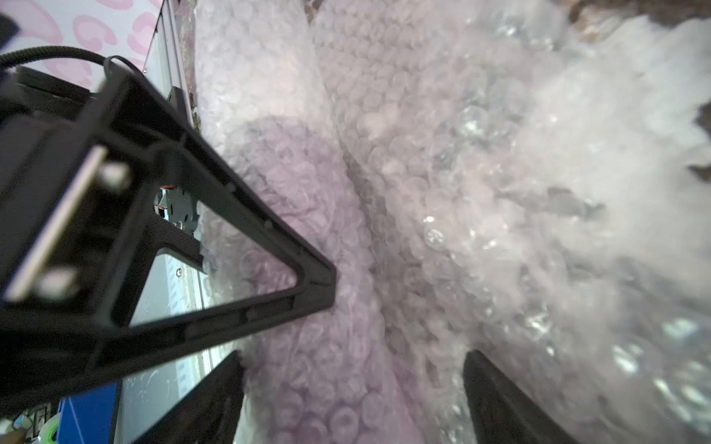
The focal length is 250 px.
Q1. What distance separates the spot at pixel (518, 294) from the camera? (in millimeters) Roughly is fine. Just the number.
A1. 91

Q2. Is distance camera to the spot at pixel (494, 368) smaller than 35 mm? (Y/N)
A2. N.

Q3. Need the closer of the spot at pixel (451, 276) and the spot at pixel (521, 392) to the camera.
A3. spot at pixel (521, 392)

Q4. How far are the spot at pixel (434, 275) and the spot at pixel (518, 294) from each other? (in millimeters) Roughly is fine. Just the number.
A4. 31

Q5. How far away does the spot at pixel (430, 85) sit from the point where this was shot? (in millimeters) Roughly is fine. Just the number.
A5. 117

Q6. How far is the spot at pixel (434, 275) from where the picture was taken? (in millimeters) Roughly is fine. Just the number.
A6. 110

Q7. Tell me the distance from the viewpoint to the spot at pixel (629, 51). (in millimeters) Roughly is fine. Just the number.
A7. 77

